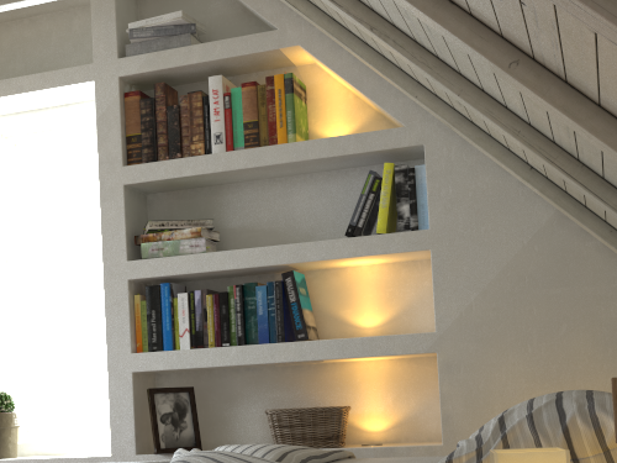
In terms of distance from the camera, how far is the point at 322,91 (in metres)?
3.84

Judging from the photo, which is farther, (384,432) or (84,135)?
(84,135)

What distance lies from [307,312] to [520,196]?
2.53ft

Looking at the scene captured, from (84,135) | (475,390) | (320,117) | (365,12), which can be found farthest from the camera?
(84,135)

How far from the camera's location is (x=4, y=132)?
4.23 metres

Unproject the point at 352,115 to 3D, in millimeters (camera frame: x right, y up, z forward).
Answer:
(143, 389, 3801)

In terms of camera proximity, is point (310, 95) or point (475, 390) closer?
point (475, 390)

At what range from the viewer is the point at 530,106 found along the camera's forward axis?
2.16 meters

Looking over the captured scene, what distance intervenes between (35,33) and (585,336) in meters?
2.32

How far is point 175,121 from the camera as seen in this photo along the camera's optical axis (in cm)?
379

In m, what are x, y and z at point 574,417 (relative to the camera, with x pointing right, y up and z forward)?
(0.39, -0.28, 1.63)

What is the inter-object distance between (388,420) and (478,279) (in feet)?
1.90

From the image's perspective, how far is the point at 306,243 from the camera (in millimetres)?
3570

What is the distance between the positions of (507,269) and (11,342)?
192cm

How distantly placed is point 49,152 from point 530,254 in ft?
6.39

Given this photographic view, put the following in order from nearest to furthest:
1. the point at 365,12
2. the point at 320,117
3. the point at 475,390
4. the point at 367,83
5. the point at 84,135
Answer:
1. the point at 365,12
2. the point at 475,390
3. the point at 367,83
4. the point at 320,117
5. the point at 84,135

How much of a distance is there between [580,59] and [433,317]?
214cm

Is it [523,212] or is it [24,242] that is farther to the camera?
[24,242]

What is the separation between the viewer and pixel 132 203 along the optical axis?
12.6 feet

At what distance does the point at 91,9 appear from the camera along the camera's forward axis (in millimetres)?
3895

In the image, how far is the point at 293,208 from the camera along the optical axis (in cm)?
381

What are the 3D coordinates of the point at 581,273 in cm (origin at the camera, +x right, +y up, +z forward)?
(80, -13, 334)

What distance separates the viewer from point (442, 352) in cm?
341
